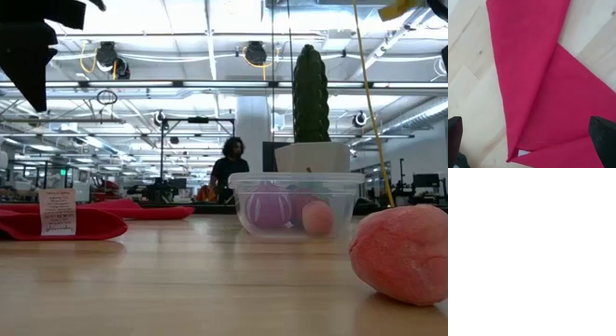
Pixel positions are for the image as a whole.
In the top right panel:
Q1. How far off is the surface at (550, 112) from the surface at (612, 20)? Answer in centimetres. Leave out the unit.
A1. 13.9

Q2. The red cloth at pixel (555, 85) — depth? Answer in centimetres. Leave out the unit.
A2. 25.6

Q3. Which is closer to the camera if you compare the surface at (612, 20) and the surface at (483, 136)?
A3. surface at (612, 20)

Q4. If I'm looking through this camera, how far away is the surface at (571, 100)? Answer in centimetres. Leave out the unit.
A4. 24.8

